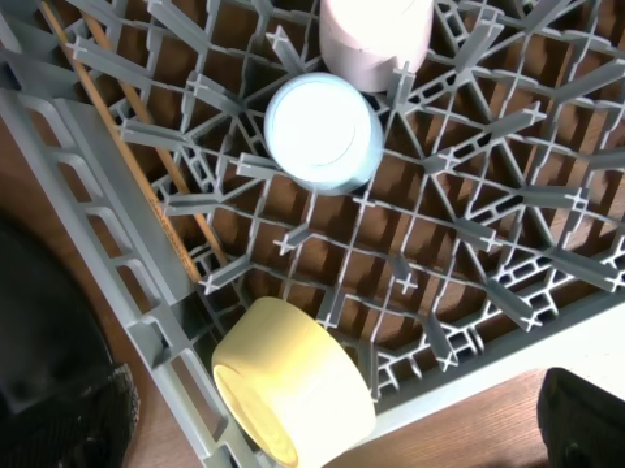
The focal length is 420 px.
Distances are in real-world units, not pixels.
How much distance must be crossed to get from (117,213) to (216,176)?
0.075m

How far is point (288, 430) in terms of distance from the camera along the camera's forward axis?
236 millimetres

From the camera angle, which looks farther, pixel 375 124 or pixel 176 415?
pixel 176 415

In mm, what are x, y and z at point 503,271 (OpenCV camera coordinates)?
(142, 28, 307)

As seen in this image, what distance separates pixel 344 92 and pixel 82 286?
0.291 metres

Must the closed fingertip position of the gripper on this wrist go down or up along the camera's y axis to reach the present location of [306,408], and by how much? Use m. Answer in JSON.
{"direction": "down", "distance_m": 0.063}

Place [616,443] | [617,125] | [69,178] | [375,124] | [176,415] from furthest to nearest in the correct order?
[69,178] → [617,125] → [176,415] → [375,124] → [616,443]

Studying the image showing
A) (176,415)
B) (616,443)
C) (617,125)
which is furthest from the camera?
(617,125)

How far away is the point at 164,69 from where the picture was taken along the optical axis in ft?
1.105

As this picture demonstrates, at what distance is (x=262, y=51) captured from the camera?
0.317 m

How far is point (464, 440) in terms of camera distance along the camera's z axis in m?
0.345

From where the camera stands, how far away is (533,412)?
0.334 m

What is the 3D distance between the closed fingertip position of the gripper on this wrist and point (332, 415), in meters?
0.163

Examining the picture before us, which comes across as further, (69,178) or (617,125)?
(69,178)

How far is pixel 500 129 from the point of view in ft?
0.910

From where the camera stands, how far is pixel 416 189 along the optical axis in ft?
1.057

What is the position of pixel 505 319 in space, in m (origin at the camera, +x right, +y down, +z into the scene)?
(0.152, 0.067, 0.323)

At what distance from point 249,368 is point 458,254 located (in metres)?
0.180

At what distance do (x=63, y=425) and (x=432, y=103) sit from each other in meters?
0.298

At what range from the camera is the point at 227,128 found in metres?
0.332

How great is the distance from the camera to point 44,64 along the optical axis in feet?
1.012

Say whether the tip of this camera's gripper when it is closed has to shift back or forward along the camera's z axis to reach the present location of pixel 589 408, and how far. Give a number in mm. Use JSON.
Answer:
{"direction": "back", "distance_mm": 21}

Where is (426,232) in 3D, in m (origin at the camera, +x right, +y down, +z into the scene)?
(0.089, -0.002, 0.325)

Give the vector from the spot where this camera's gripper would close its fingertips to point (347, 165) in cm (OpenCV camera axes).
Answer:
(1.4, -7.1, 12.9)

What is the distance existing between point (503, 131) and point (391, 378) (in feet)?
0.663

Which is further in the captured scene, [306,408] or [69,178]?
[69,178]

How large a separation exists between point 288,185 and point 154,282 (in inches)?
4.81
